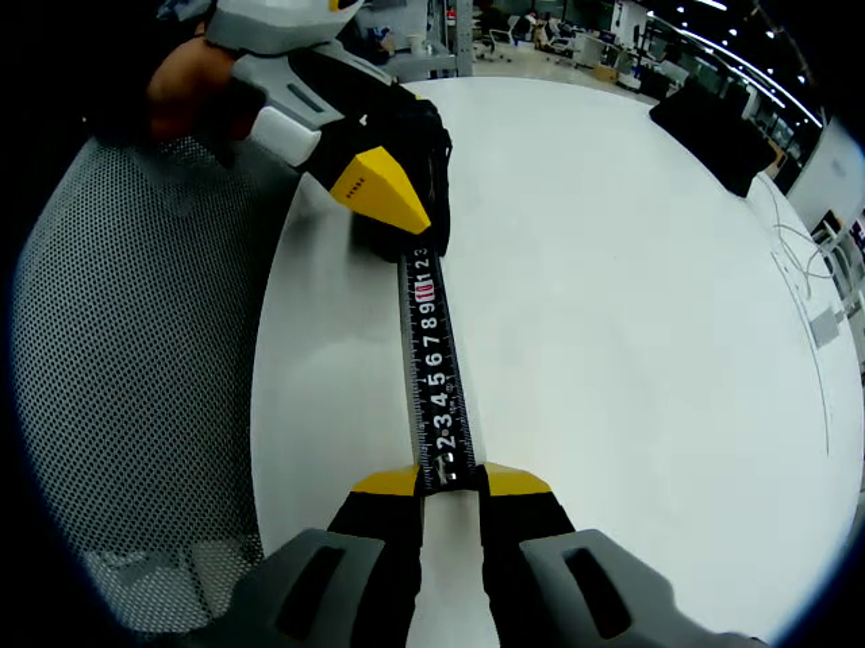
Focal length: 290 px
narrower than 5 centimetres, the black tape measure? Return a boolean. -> true
